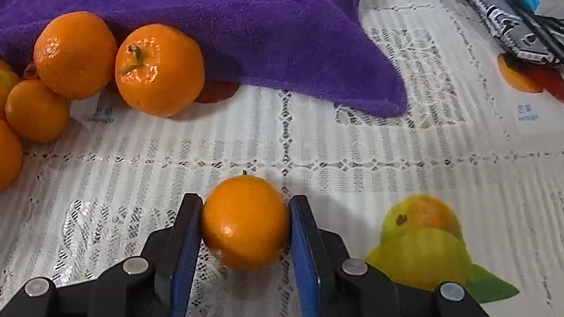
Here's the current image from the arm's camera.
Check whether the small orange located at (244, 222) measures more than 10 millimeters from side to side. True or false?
true

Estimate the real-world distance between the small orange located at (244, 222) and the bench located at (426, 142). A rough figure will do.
10 centimeters

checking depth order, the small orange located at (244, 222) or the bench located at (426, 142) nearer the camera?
the small orange

